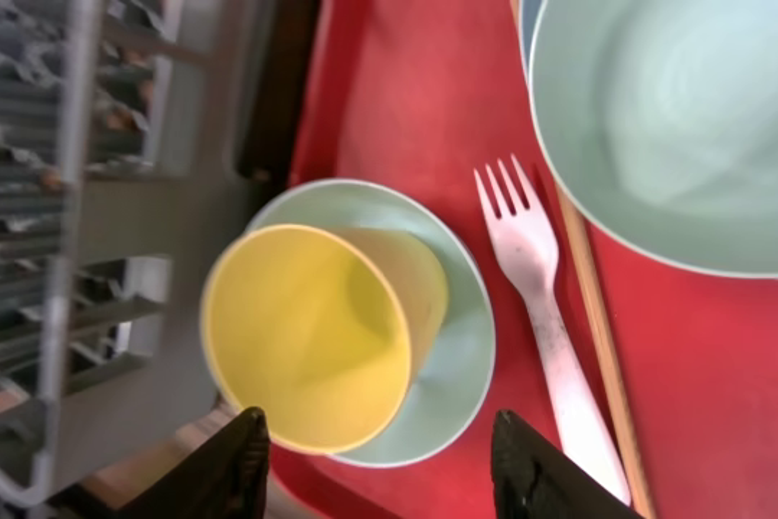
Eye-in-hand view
Compared to the round pale plate at <336, 202>, does the red tray at <731, 343> lie to the left or the right in this wrist-camera image?
[a] left
[b] right
b
Direction check: does moving the red tray at <731, 343> to the cup at <323, 309> mean going left or right in the image?
[a] left
[b] right
a
In the image, does the red tray at <731, 343> appear up or down from the round pale plate at <336, 202>?
[a] up
[b] down
b
